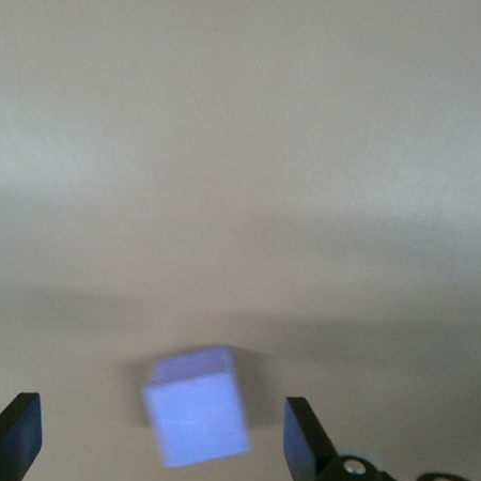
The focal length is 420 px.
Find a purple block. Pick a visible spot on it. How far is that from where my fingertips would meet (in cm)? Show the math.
Where the fingertips would meet: at (163, 417), depth ~ 16.4 cm
Purple block: at (191, 396), depth ~ 29.4 cm
Forward = object depth - fingertip depth = 29.4 - 16.4 = 13.0 cm
Right of the fingertips ~ 1.2 cm
Down from the fingertips ~ 3.4 cm
Straight-line distance = sqrt(forward**2 + right**2 + down**2) = sqrt(13.0**2 + 1.2**2 + 3.4**2) = 13.5 cm
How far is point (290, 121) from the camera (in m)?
0.318
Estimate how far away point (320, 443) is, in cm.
11.8
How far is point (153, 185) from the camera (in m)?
0.331
